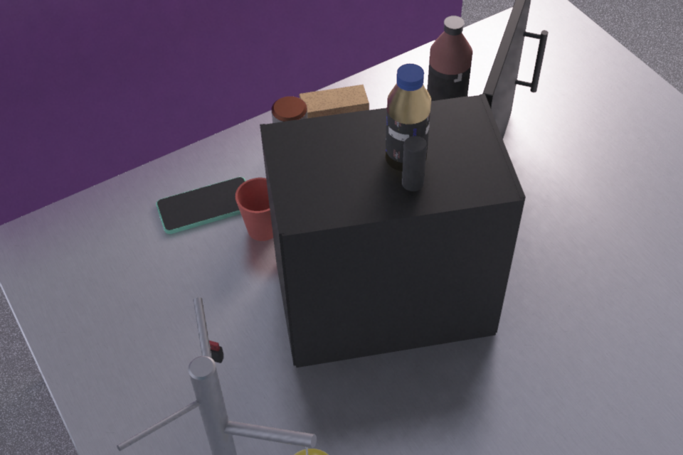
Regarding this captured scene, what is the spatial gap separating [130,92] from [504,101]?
2.433ft

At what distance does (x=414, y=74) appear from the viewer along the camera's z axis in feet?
3.273

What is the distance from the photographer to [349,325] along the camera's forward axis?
1197 mm

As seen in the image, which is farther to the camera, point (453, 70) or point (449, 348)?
point (453, 70)

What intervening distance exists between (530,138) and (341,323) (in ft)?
1.701

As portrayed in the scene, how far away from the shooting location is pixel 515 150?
1.496m

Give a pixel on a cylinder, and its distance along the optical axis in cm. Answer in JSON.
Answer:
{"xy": [414, 163], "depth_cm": 103.0}

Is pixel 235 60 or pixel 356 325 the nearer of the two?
pixel 356 325

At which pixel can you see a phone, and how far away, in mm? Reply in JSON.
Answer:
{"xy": [199, 206], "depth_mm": 1423}

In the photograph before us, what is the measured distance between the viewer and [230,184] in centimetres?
145.0

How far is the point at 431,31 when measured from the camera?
6.840 feet

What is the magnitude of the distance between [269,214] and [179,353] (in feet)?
0.761

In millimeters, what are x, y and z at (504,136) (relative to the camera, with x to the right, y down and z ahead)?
(262, -148, 1511)

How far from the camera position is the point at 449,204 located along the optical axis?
3.462ft

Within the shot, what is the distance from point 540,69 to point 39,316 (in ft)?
2.684

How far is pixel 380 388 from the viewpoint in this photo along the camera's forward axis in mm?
1233

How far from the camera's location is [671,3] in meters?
3.058

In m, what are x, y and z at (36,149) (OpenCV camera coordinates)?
(-0.559, -0.143, 1.717)

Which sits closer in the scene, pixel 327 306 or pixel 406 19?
pixel 327 306
